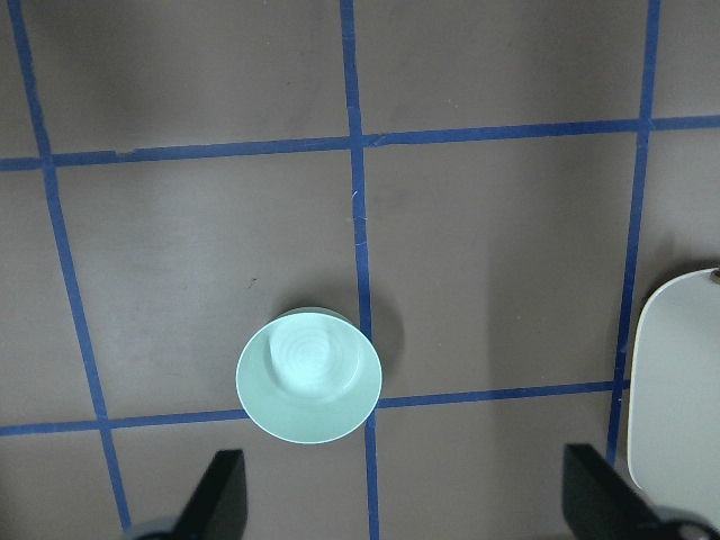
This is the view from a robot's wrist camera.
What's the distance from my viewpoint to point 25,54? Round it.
Approximately 0.39 m.
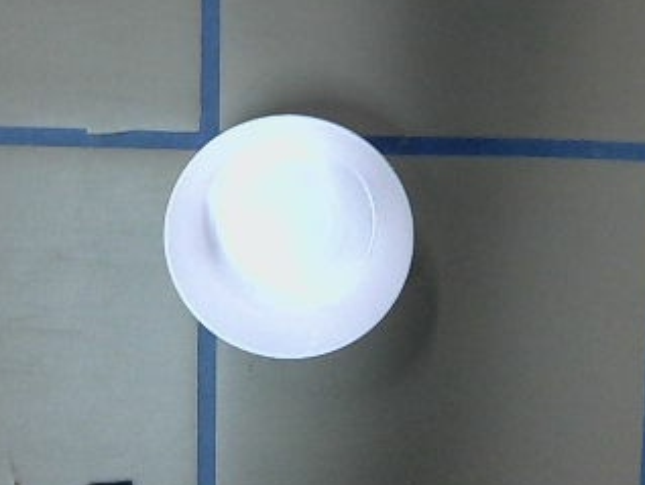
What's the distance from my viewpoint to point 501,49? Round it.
Approximately 0.48 m.
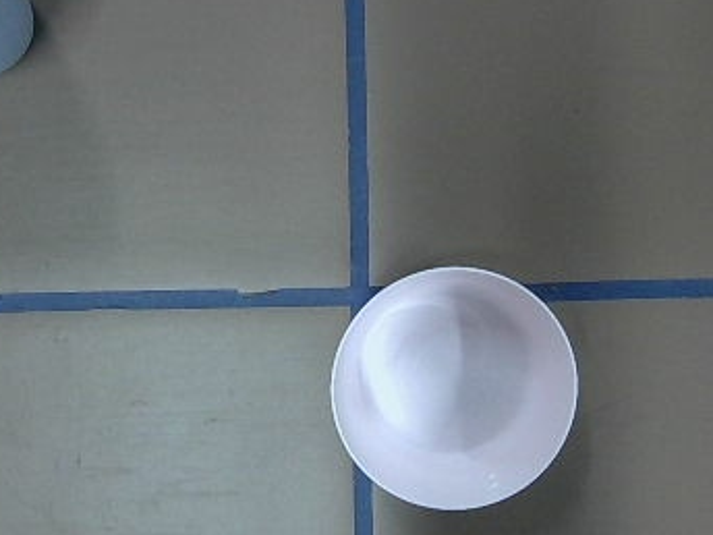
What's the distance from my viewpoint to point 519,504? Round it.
Approximately 0.51 m.
